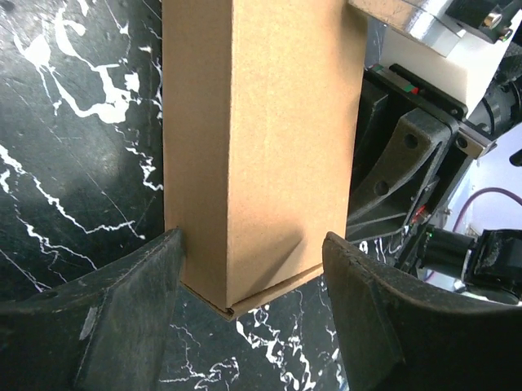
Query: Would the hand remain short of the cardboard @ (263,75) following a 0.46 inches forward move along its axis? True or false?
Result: true
